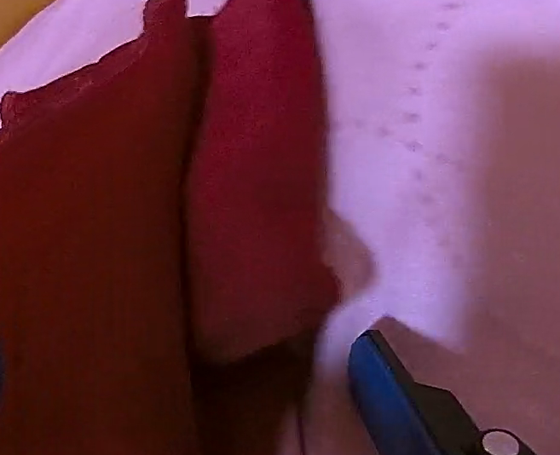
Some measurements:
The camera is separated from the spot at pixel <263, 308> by 133 millimetres.
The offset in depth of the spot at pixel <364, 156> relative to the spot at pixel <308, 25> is -38 millimetres.
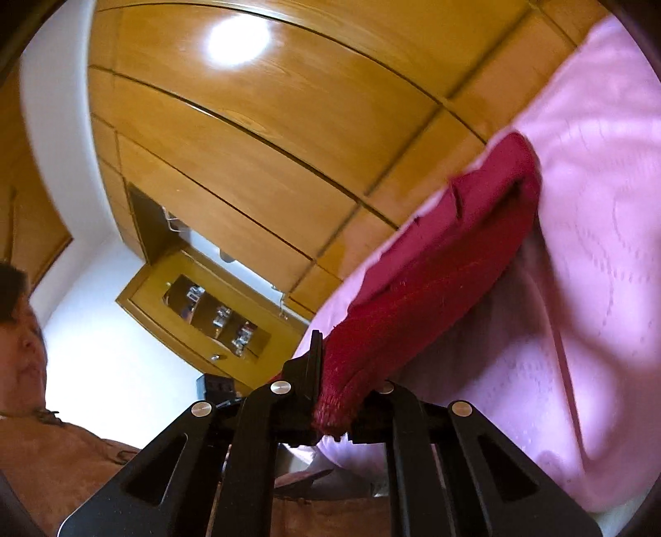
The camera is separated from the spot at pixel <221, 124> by 709 millimetres.
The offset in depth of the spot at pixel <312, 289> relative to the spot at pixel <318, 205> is 422 millimetres.
